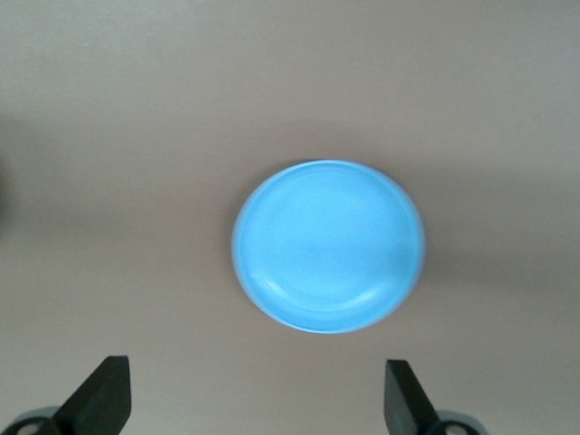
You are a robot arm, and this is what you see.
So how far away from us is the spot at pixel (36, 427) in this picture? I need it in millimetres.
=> Roughly 108 mm from the viewpoint.
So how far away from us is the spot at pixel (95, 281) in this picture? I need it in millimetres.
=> Roughly 511 mm from the viewpoint.
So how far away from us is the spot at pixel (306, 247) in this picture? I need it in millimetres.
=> Roughly 480 mm from the viewpoint.
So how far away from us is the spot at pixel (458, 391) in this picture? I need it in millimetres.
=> Roughly 531 mm from the viewpoint.
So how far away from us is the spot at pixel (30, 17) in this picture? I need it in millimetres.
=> Roughly 429 mm from the viewpoint.
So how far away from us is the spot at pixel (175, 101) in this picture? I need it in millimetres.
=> Roughly 447 mm from the viewpoint.
